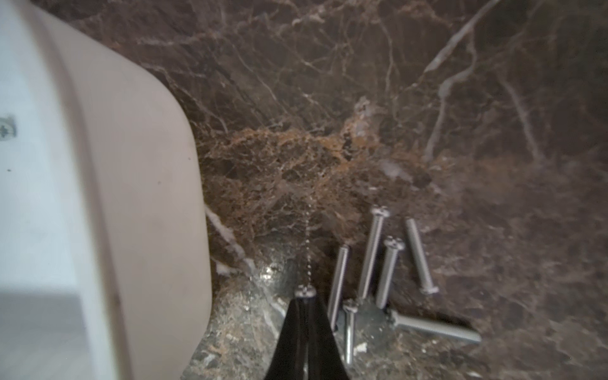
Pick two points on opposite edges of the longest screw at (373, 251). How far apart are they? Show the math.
True size ≈ 4.2 cm
Opposite edges: (366, 297), (381, 207)
Apparent size = √((381 − 366)² + (297 − 207)²) = 91 px
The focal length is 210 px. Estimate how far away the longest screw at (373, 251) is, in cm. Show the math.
Depth = focal length × true size ÷ apparent size = 210 × 4.2 ÷ 91 = 9.7 cm
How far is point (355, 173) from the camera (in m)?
0.100
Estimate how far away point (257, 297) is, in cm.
11.6
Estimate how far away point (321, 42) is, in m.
0.093
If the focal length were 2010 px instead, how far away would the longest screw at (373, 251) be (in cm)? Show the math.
Depth = focal length × true size ÷ apparent size = 2010 × 4.2 ÷ 91 = 92.8 cm
